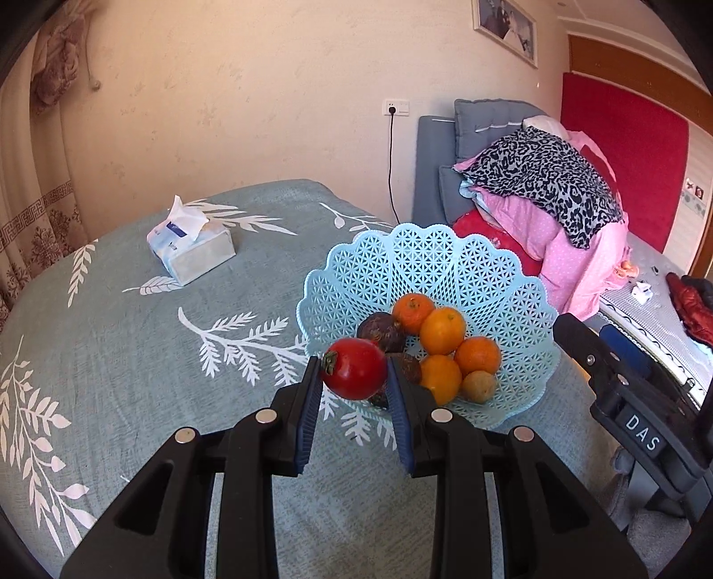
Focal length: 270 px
(1) Which is farther from the spot the photo was taken from, point (548,234) or point (233,411)?
Solution: Point (548,234)
(2) Which is farther from the spot the photo was taken from, point (473,117) or point (128,390)?
Solution: Point (473,117)
(3) Which is farther from the spot the photo was taken from, point (463,429) or point (227,142)?
Solution: Point (227,142)
(4) point (315,321) further than 19 in from cam
Solution: Nope
(5) how far is it point (473,117) to point (227,142)
Solution: 48.7 in
